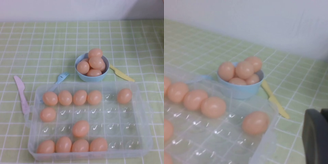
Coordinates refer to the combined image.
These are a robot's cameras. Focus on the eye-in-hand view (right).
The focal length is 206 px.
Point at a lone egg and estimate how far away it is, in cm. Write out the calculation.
Location: (256, 122)
Edges: (255, 111), (255, 135)
Size in pixels = 135 - 111 = 24 px
Physical size: about 4.6 cm
Depth = focal length * physical size / size in pixels = 206 * 4.6 / 24 = 39.5 cm
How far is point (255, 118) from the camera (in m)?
0.39
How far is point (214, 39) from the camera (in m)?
0.85
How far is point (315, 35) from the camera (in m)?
0.70
